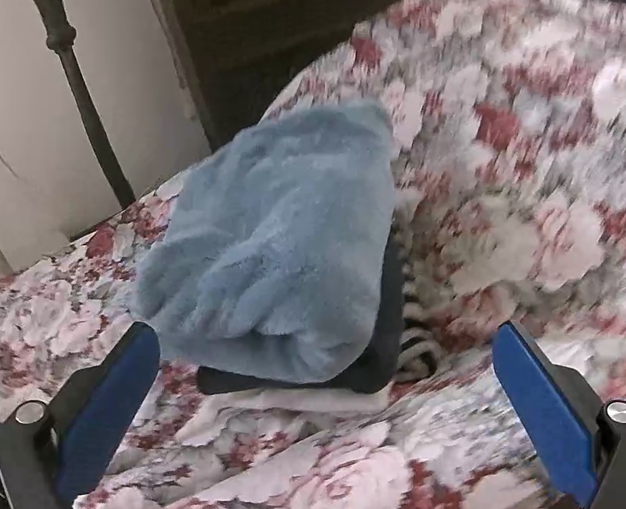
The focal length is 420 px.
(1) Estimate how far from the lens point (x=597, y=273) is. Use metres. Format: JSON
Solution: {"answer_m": 0.319}
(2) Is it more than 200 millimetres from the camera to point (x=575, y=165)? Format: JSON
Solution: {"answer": true}
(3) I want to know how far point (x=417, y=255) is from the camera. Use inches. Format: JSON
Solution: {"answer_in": 18.6}
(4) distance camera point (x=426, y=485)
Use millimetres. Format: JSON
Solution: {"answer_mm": 227}
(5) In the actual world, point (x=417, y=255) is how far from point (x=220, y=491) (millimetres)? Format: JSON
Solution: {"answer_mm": 328}
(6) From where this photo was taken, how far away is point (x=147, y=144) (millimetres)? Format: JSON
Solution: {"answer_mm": 1054}
